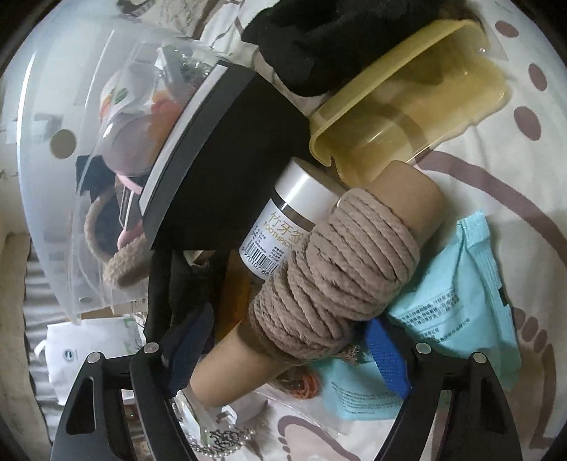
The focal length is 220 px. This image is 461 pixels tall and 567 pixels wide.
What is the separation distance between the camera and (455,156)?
0.088 m

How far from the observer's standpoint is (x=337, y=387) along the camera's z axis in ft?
0.355

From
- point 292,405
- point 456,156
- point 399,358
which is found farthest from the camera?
point 292,405

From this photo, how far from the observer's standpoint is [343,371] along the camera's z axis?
0.343ft

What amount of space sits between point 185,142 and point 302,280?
0.287 ft

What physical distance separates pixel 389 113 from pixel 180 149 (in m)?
0.121

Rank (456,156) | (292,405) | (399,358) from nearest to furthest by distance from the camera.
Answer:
(399,358)
(456,156)
(292,405)

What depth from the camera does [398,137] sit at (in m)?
0.109

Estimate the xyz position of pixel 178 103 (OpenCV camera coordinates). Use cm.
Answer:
(-6.6, -8.1, 11.2)

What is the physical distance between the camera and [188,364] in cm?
7.0

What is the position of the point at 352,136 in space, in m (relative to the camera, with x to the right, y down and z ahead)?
(0.041, -0.056, 0.119)

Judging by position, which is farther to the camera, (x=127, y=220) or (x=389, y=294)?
(x=127, y=220)

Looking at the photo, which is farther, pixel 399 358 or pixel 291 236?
pixel 291 236

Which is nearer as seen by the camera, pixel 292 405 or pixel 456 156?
pixel 456 156

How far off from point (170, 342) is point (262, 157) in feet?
0.319

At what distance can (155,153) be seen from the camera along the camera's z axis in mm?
129

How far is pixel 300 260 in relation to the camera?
8.7 centimetres

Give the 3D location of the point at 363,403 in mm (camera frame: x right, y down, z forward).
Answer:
(47, 101, 94)

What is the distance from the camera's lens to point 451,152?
89mm

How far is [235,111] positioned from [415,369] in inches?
4.97

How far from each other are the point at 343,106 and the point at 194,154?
74 mm

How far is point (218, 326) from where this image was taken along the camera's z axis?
0.165 meters
